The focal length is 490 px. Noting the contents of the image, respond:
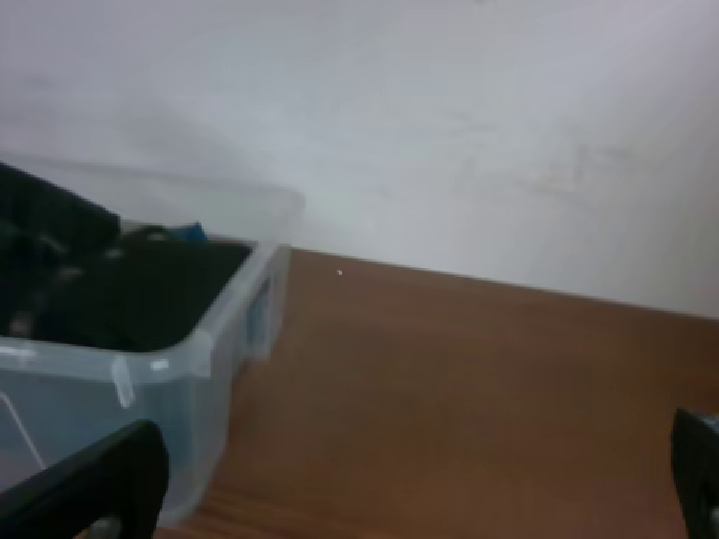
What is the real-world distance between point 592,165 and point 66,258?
20.69 inches

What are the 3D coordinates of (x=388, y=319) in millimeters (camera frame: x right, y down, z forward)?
(33, 55, 535)

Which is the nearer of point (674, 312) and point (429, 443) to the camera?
point (429, 443)

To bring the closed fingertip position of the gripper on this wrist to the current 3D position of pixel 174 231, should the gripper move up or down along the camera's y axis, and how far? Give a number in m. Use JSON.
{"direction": "up", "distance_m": 0.068}

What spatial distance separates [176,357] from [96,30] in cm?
54.3

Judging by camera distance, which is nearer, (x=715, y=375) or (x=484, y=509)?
(x=484, y=509)

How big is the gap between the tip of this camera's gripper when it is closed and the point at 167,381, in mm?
169

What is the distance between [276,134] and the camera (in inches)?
24.09

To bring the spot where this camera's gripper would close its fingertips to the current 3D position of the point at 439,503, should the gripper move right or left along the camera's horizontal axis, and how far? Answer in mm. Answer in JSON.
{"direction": "right", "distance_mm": 48}

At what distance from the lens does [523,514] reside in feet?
1.071

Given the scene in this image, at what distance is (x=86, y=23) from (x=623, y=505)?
29.35 inches

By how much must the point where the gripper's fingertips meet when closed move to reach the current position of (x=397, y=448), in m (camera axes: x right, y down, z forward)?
(0.023, 0.103, 0.277)

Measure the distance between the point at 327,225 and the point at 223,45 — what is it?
0.805ft

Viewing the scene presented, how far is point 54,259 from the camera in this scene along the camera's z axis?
13.62 inches

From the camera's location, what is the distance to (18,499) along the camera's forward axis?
0.225ft

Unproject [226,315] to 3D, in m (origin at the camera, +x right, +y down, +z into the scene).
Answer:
(-0.072, 0.025, 0.272)

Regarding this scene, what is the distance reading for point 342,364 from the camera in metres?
0.458

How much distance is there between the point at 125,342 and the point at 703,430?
26.6cm

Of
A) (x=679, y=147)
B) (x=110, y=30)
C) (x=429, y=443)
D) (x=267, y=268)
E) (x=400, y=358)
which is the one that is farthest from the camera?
(x=110, y=30)

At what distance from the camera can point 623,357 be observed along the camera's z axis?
0.508 metres

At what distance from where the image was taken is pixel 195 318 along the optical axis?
29.7cm

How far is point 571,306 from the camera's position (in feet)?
1.961

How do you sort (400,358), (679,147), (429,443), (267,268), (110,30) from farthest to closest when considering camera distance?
1. (110,30)
2. (679,147)
3. (400,358)
4. (429,443)
5. (267,268)

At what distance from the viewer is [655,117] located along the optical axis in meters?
0.509

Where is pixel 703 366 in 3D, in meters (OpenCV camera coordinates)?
(0.378, 0.107, 0.503)

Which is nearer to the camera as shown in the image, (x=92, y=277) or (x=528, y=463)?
(x=92, y=277)

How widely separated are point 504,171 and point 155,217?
385 mm
